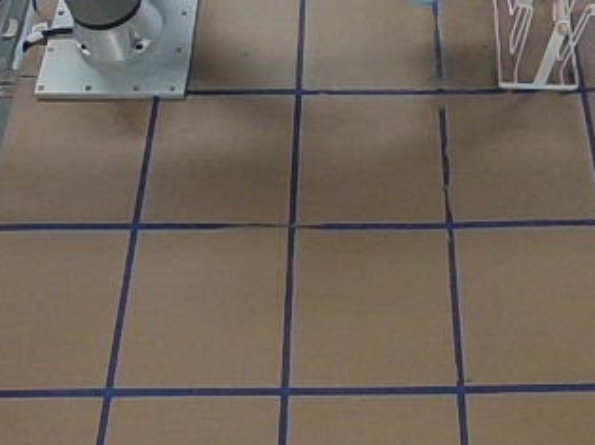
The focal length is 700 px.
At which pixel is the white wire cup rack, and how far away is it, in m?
(533, 48), 1.205 m
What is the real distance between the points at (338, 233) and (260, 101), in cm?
27.2
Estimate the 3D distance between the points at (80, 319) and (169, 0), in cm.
56.9
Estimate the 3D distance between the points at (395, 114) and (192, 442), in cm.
56.8
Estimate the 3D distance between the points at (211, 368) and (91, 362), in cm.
16.6
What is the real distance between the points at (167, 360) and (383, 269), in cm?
32.7
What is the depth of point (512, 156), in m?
1.117
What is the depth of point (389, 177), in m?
1.105
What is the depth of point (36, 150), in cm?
112.7
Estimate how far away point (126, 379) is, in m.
0.954
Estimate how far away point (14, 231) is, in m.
1.059
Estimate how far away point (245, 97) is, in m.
1.179
